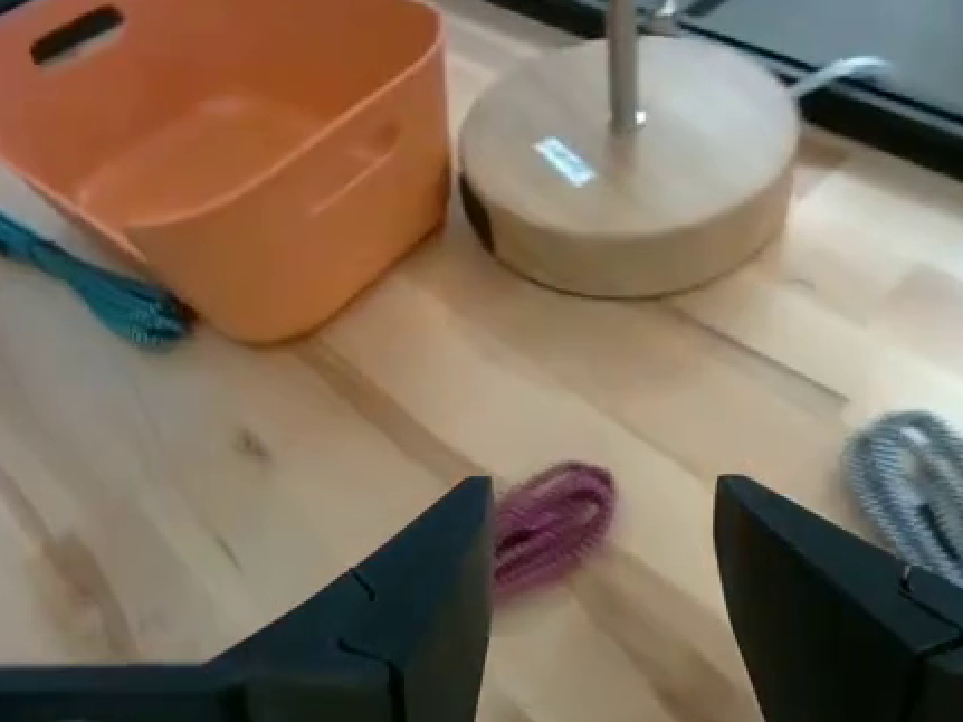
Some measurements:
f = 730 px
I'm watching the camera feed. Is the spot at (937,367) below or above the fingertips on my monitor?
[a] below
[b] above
b
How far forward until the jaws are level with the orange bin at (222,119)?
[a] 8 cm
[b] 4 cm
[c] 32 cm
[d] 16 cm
c
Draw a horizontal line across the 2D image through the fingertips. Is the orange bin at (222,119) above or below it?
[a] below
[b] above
b
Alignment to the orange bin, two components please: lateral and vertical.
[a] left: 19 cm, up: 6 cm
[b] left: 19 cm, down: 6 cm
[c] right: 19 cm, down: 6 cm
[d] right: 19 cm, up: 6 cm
a
